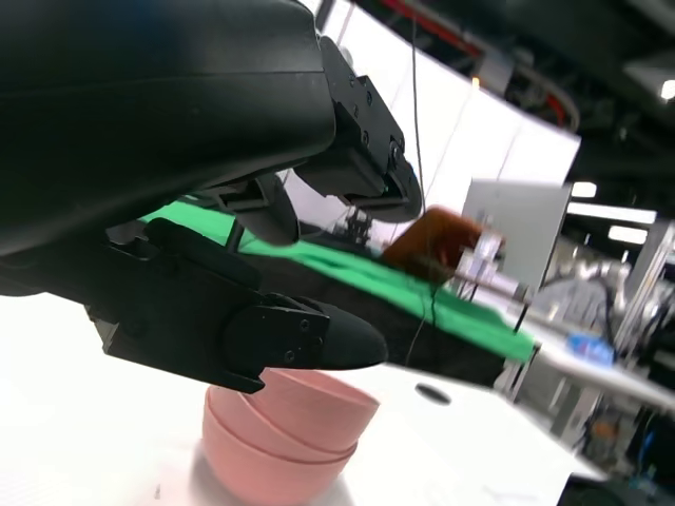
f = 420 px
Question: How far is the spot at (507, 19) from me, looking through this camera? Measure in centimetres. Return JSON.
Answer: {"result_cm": 318.4}

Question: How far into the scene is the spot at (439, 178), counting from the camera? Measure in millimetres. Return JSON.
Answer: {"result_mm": 2103}

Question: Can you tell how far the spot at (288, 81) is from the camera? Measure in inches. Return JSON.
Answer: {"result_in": 3.0}

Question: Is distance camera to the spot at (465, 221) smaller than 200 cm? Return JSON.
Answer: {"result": true}

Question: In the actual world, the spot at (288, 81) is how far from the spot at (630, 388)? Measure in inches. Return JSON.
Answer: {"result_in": 55.2}

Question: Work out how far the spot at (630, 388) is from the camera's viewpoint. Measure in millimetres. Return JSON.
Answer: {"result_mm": 1149}

